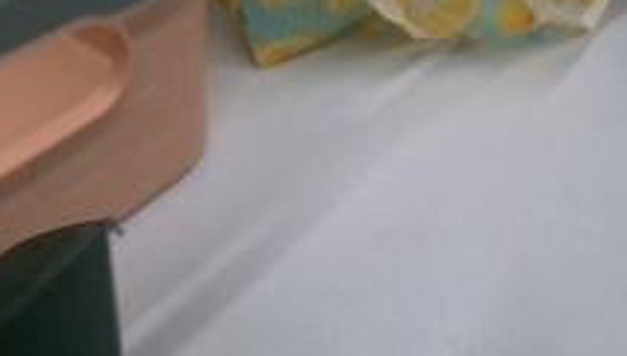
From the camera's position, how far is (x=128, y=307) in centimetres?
18.6

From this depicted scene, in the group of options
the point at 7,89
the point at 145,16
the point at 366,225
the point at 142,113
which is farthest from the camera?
the point at 7,89

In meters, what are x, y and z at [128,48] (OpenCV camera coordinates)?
(-0.046, -0.032, 0.163)

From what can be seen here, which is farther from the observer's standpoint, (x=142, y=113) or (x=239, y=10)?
(x=239, y=10)

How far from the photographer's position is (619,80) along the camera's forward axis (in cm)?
27.4

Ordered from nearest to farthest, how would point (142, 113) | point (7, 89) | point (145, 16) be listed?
point (145, 16), point (142, 113), point (7, 89)

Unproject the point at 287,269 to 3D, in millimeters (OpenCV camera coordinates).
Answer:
(-8, 28, 198)

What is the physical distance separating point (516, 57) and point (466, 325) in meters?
0.143

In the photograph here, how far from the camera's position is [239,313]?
0.187m

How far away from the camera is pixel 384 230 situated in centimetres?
21.0

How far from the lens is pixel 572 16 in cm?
29.2

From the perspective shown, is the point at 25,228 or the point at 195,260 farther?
the point at 195,260

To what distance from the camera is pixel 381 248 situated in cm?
20.5

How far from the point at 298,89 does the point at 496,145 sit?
8.1cm

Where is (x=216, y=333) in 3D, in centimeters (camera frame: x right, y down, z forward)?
(-2.7, 4.4, 18.2)

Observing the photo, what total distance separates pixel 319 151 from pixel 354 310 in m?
0.068

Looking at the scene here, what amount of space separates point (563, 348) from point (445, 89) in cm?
12.0

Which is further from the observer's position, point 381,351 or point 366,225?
point 366,225

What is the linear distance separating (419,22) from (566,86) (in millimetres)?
69

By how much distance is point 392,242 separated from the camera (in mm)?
207

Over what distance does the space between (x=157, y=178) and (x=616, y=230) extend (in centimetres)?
15.5

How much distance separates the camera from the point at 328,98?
0.840 feet

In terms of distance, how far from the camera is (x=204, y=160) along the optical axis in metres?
0.229
